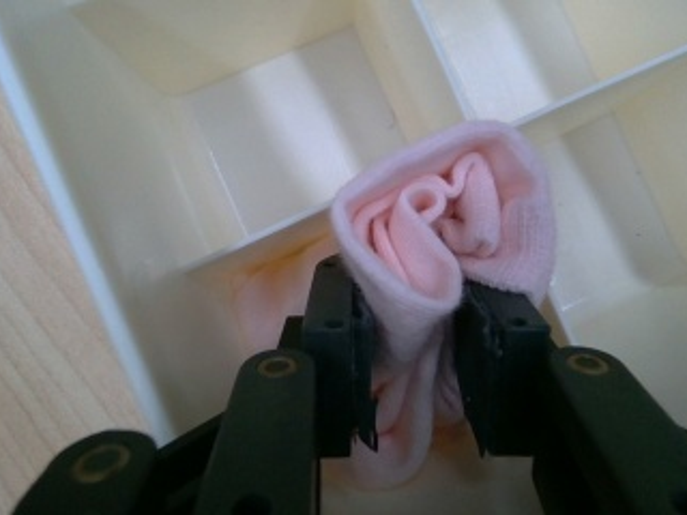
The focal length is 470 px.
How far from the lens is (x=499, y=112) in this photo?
141 millimetres

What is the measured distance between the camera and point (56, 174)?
63mm

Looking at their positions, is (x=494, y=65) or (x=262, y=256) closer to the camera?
(x=262, y=256)

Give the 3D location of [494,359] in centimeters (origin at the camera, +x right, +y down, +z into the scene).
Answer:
(2.3, 1.6, 7.1)

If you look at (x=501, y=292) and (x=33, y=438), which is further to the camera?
(x=33, y=438)

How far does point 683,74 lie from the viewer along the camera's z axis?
0.111 m

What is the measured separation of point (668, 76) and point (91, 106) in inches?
5.22

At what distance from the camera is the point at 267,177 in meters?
0.140

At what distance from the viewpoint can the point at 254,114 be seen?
141 millimetres

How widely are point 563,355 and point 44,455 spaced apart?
0.144 meters

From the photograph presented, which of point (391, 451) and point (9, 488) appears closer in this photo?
point (391, 451)

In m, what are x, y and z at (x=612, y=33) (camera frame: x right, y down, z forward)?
(0.077, -0.064, 0.128)

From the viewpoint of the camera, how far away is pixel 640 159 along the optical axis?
13.8 centimetres

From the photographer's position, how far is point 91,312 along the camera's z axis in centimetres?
14.1

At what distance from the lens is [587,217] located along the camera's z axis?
140 mm

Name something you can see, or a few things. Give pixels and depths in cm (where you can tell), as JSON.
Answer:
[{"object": "white divided tray", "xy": [267, 138], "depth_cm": 14.1}, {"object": "rolled pink sock", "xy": [449, 215]}]

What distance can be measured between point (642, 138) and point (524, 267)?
8.9 cm

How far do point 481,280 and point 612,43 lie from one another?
0.321 ft
